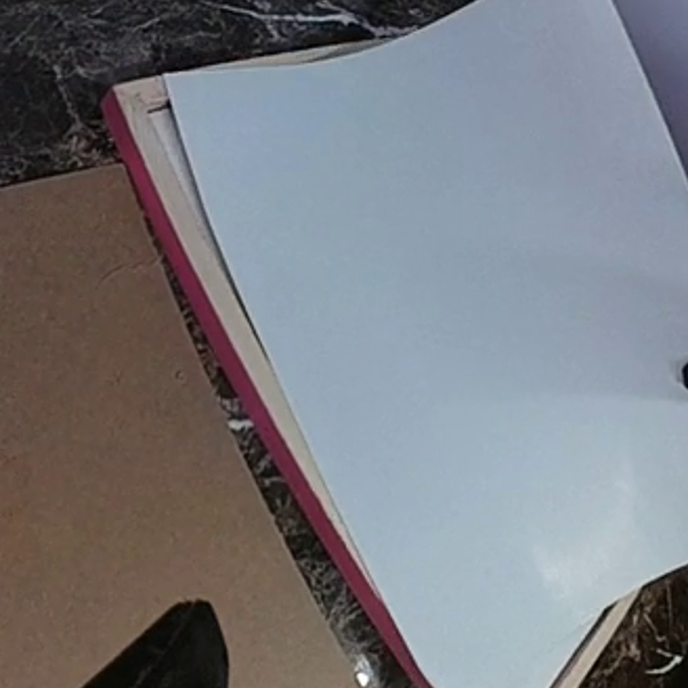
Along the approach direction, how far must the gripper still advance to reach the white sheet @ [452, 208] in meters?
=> Estimated 0.349 m.
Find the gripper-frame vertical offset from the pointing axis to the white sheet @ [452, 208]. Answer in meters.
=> It's 0.063 m down in the gripper's frame.
